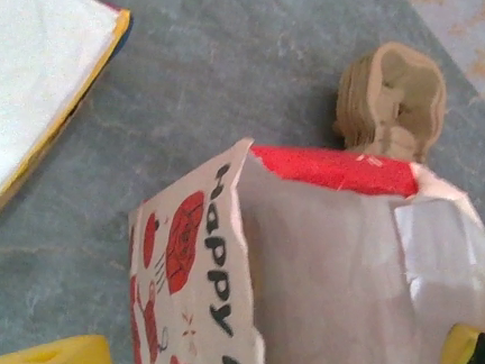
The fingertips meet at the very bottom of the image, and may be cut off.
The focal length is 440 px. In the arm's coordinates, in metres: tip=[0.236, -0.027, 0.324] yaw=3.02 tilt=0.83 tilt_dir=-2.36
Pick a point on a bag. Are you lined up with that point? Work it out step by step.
Bag: pixel (350, 218)
Where the gripper would land if lowered vertically: (77, 292)
Error right in the picture ≈ 0.141 m
Error up in the picture ≈ 0.050 m
Picture right, in the arm's axes = (cos(yaw), sin(yaw)) = (cos(3.02), sin(3.02)) = (-0.993, 0.121)
Picture up, in the arm's axes = (-sin(yaw), cos(yaw)) = (-0.121, -0.993)
Move = error right * picture right + error up * picture up = 0.141 * (-0.993, 0.121) + 0.050 * (-0.121, -0.993) = (-0.146, -0.033) m
Goal = tip + move = (0.236, -0.027) + (-0.146, -0.033) = (0.090, -0.060) m
Length of the move = sqrt((-0.146)^2 + (-0.033)^2) = 0.150 m
Lined up (within 0.02 m)? 0.150 >= 0.02, so no
